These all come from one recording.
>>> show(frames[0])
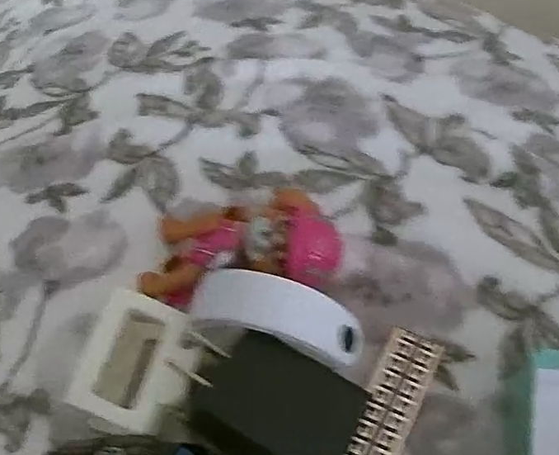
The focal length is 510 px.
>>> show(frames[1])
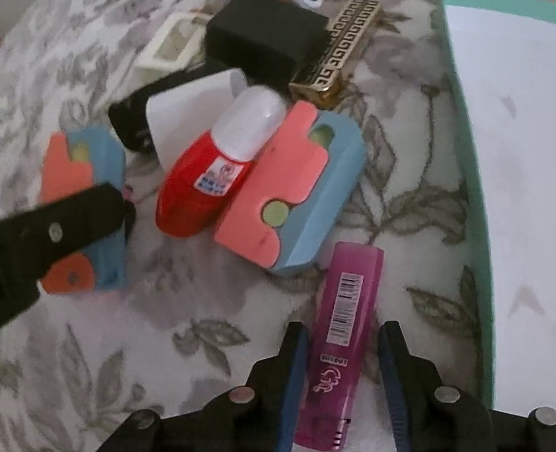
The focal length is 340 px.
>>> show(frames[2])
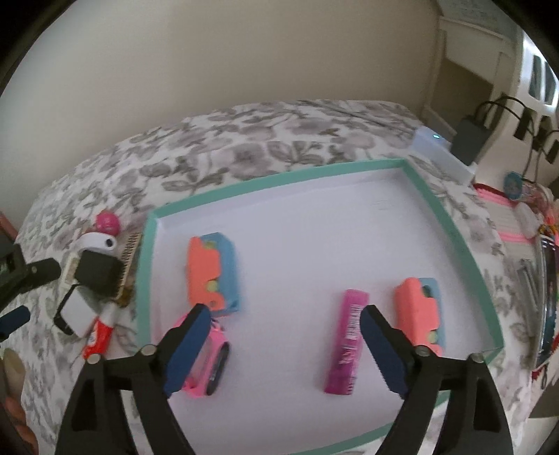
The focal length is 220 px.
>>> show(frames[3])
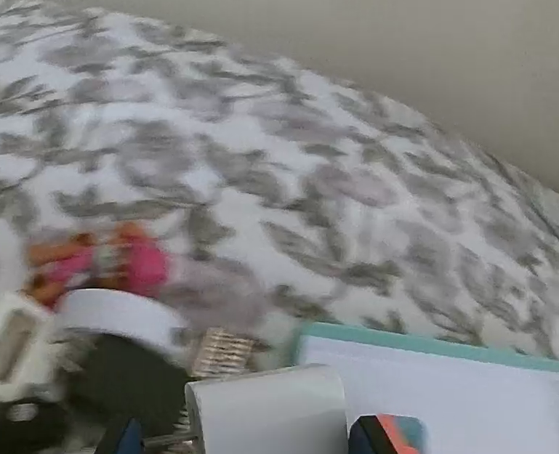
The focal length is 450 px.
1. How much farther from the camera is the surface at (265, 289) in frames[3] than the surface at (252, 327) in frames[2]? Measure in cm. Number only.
10.9
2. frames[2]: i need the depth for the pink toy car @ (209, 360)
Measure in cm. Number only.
12.7
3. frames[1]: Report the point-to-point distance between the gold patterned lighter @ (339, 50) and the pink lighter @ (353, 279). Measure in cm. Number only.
11.1
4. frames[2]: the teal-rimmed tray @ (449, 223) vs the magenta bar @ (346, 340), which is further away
teal-rimmed tray
